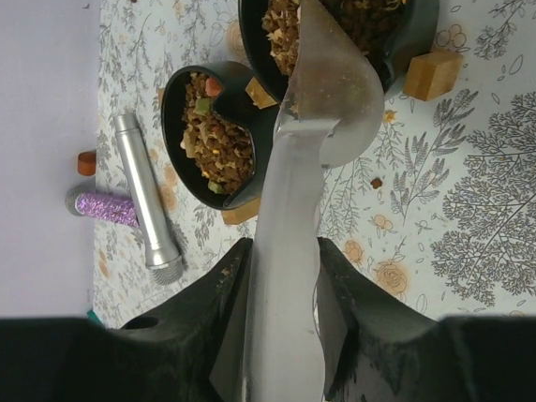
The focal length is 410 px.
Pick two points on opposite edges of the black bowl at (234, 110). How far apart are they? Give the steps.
Physical size ≈ 13.3 cm
Opposite edges: (203, 203), (227, 61)
Size in pixels = √((227 − 203)² + (203 − 61)²) = 144 px
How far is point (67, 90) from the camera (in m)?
0.567
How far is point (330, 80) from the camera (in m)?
0.166
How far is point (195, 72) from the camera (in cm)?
34.6
